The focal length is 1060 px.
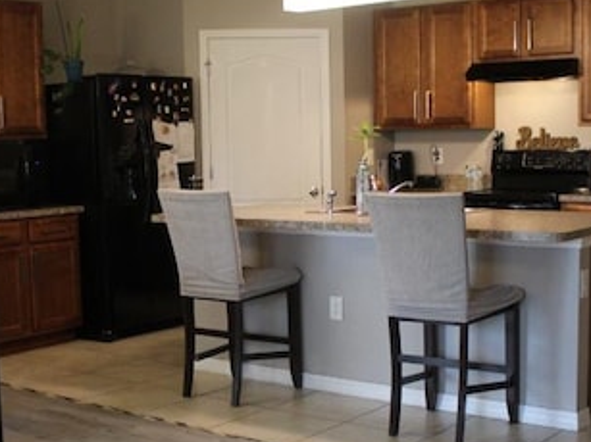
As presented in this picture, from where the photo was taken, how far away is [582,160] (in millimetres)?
7291

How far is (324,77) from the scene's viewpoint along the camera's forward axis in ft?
24.7

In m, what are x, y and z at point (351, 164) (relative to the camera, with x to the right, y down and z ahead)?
(0.40, -0.41, 7.67)

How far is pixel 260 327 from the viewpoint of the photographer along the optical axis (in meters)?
5.52

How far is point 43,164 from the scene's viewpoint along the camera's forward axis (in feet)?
22.4

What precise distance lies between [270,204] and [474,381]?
9.63 feet

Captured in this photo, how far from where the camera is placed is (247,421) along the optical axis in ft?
15.6

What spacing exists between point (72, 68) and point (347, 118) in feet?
6.54

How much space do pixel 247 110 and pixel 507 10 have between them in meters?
1.88

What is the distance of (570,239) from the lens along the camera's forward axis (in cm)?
440

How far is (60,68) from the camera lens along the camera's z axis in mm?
7273

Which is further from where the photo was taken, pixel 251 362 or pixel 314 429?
pixel 251 362

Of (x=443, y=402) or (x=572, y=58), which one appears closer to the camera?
(x=443, y=402)

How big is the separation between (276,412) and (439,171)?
351 cm

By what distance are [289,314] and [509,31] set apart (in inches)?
117

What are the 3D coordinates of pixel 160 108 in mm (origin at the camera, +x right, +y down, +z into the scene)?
(-883, -736, 6932)

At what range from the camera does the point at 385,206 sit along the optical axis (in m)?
4.33

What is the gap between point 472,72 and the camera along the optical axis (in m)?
7.31

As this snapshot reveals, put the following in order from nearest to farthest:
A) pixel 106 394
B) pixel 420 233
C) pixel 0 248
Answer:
1. pixel 420 233
2. pixel 106 394
3. pixel 0 248

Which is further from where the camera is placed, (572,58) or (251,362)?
(572,58)

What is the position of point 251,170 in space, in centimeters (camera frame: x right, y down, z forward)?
(-31, -36, 749)

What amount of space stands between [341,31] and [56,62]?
1.99m

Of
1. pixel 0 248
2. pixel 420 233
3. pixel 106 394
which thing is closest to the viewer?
pixel 420 233
